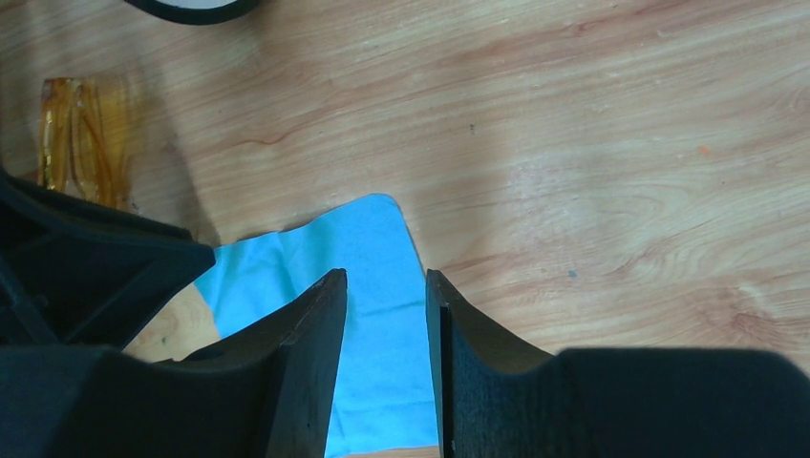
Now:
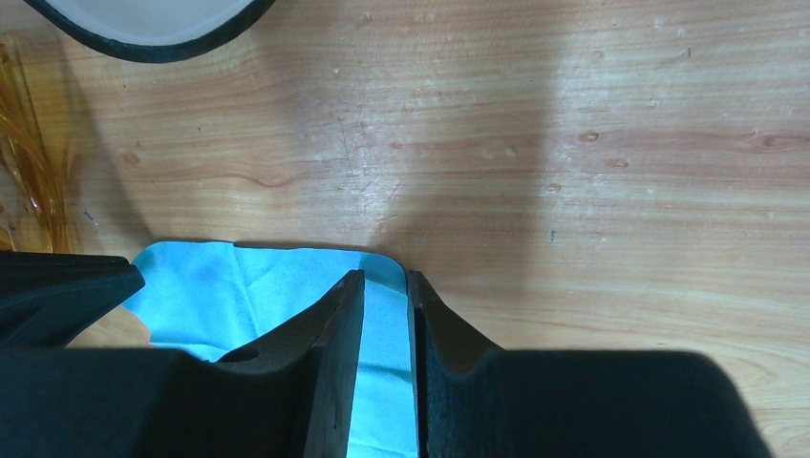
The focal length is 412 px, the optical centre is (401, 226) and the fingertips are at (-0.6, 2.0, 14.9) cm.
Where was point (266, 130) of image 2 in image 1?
[267, 100]
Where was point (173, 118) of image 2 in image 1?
[201, 109]
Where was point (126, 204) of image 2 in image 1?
[165, 188]
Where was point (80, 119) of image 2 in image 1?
[134, 126]
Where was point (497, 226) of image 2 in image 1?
[432, 132]
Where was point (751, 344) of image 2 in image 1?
[635, 180]
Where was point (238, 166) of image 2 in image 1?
[248, 133]
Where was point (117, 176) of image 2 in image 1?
[159, 165]
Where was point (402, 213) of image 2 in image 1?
[367, 139]
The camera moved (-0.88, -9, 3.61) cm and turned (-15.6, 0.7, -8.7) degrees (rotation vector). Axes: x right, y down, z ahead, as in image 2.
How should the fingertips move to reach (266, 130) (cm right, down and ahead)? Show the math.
In image 1: (267, 100)
Lens distortion: small
Without the rotation = (267, 100) rotated by (15.6, -0.7, 8.7) degrees = (275, -62)
Parallax in y = -62 - 130 = -192 px
Pixels from centre = -62 - 226 = -288 px
Depth = (focal length * move down - pixels from centre * move ahead) / parallax = (412 * (-9) - (-288) * 3.61) / (-192) = (-3708 - (-1039.68)) / (-192) = -2668.32 / (-192) = 13.9 cm
Right of the camera = (x - centre x) * depth / focal length = (266 - 401) * 13.9 / 412 = -4.6 cm
Down from the camera = (y - centre y) * depth / focal length = (130 - 226) * 13.9 / 412 = -3.2 cm
From the fingertips = (right, down, depth) - fingertips = (-4.6, -3.2, 13.9) - (-0.6, 2.0, 14.9) = (-4.0, -5.2, -1.0) cm
Would the fingertips close on that exact spot? no
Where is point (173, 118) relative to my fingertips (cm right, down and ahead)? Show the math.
In image 1: (201, 109)
Lens distortion: small
Without the rotation = (201, 109) rotated by (15.6, -0.7, 8.7) degrees = (198, -63)
Parallax in y = -63 - 118 = -181 px
Pixels from centre = -63 - 226 = -289 px
Depth = (focal length * move down - pixels from centre * move ahead) / parallax = (412 * (-9) - (-289) * 3.61) / (-181) = (-3708 - (-1043.29)) / (-181) = -2664.71 / (-181) = 14.7 cm
Right of the camera = (x - centre x) * depth / focal length = (173 - 401) * 14.7 / 412 = -8.1 cm
Down from the camera = (y - centre y) * depth / focal length = (118 - 226) * 14.7 / 412 = -3.9 cm
From the fingertips = (right, down, depth) - fingertips = (-8.1, -3.9, 14.7) - (-0.6, 2.0, 14.9) = (-7.5, -5.9, -0.2) cm
Would the fingertips close on that exact spot? no
